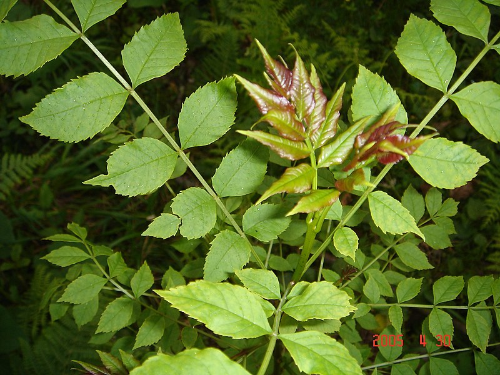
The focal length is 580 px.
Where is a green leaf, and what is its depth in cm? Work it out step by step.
Pixel: (221, 307)
Edges: (156, 291), (270, 327)
Size in the image = √((270 − 156)² + (327 − 291)²) = 120 px
Real size ≈ 6.1 cm
Depth = focal length × real size ÷ size in the image = 580 × 6.1 ÷ 120 = 29.5 cm
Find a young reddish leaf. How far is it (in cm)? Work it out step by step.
Pixel: (318, 104)
Edges: (314, 65), (315, 132)
Size in the image = √((315 − 314)² + (132 − 65)²) = 67 px
Real size ≈ 3.5 cm
Depth = focal length × real size ÷ size in the image = 580 × 3.5 ÷ 67 = 30.3 cm
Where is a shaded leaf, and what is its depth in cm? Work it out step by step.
Pixel: (79, 109)
Edges: (31, 126), (125, 90)
Size in the image = √((125 − 31)² + (126 − 90)²) = 101 px
Real size ≈ 5.8 cm
Depth = focal length × real size ÷ size in the image = 580 × 5.8 ÷ 101 = 33.3 cm
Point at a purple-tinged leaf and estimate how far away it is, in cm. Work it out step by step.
Pixel: (280, 144)
Edges: (237, 130), (309, 155)
Size in the image = √((309 − 237)² + (155 − 130)²) = 76 px
Real size ≈ 3.9 cm
Depth = focal length × real size ÷ size in the image = 580 × 3.9 ÷ 76 = 29.8 cm
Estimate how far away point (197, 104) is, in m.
0.363
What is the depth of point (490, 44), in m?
0.378
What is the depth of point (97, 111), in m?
0.343
